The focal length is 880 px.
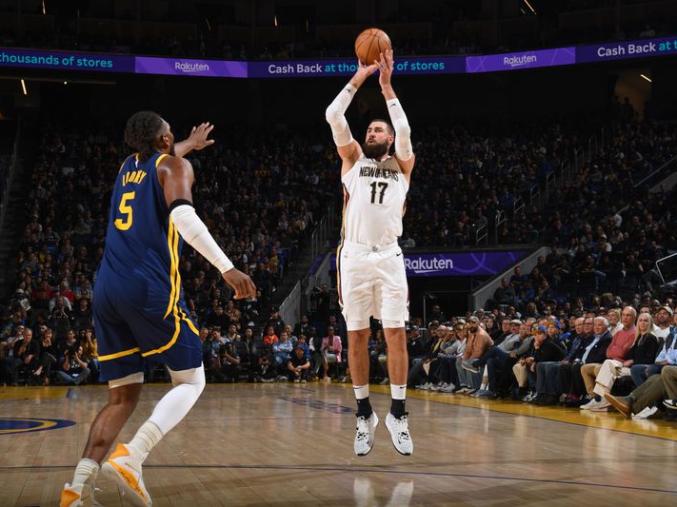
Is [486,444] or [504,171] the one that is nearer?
[486,444]

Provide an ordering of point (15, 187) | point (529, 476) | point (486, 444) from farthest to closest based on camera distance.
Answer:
point (15, 187) → point (486, 444) → point (529, 476)

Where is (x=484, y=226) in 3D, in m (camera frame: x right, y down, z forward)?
(4.00, -0.73, 24.14)

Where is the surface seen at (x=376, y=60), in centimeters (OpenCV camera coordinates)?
(26, -130, 591)

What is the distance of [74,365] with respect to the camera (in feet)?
54.8

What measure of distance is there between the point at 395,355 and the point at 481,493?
57.9 inches

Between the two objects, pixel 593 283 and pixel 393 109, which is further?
pixel 593 283

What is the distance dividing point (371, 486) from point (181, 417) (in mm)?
1049

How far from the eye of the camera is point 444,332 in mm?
15316

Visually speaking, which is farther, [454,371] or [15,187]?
[15,187]

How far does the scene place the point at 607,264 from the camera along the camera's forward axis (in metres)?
19.2

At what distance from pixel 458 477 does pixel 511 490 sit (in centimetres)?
46

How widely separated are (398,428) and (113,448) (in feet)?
7.56

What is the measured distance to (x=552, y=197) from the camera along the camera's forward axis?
25.7 metres

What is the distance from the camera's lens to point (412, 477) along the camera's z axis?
488 cm

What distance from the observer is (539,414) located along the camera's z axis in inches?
394

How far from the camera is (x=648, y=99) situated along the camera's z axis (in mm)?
32108

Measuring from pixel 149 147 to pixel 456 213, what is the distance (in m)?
21.3

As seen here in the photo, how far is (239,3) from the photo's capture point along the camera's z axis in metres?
32.8

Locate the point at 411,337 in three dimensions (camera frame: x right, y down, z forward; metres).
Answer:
(1.39, 1.59, 16.69)

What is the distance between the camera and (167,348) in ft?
13.8

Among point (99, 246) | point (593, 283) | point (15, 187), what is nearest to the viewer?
point (593, 283)

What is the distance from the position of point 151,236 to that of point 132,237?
0.31 ft
